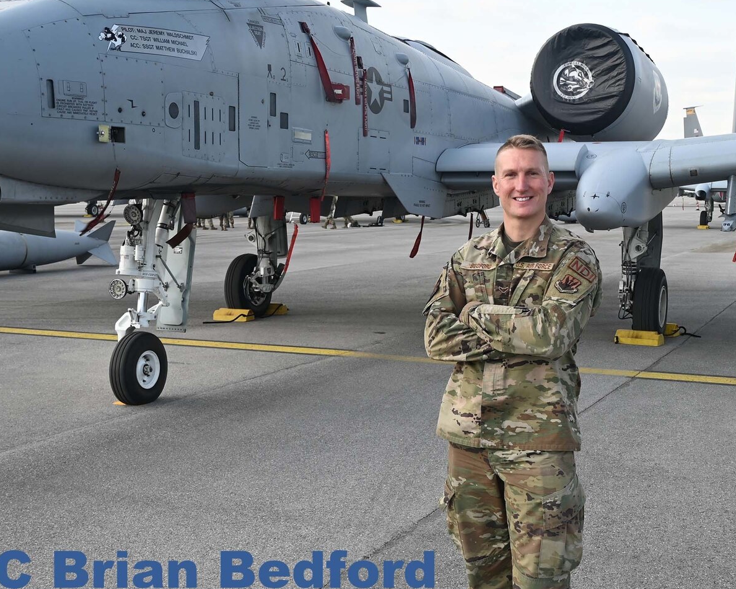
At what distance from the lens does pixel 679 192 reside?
12.0 metres

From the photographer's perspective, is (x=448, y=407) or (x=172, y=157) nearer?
(x=448, y=407)

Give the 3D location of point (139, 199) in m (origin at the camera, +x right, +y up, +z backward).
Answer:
(-2.06, 0.85, -8.38)

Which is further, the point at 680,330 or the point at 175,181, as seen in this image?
the point at 680,330

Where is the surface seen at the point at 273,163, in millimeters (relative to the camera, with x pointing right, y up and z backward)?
(-879, 1207, -8725)

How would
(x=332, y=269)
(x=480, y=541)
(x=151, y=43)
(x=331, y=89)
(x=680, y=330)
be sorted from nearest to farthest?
1. (x=480, y=541)
2. (x=151, y=43)
3. (x=331, y=89)
4. (x=680, y=330)
5. (x=332, y=269)

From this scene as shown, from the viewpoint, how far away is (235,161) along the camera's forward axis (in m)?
8.27

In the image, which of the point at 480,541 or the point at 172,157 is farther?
the point at 172,157

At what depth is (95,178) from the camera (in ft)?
23.9

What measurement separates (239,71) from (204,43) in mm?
435

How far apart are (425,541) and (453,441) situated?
5.84 feet

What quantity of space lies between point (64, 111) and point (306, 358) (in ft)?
12.8

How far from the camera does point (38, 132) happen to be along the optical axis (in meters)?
6.77

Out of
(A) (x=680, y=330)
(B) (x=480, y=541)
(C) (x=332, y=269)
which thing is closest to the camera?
(B) (x=480, y=541)

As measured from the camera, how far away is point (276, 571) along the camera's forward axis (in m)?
4.21

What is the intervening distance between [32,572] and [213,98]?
4827 millimetres

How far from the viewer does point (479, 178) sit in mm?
11059

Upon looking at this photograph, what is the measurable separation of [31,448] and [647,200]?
22.4ft

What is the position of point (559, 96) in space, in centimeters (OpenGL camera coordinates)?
(259, 267, -1302)

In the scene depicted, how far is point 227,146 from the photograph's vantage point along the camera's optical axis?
8.17 meters

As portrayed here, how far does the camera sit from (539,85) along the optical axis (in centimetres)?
1306

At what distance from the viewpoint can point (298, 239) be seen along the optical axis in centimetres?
3449

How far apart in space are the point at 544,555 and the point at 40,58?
18.0 feet
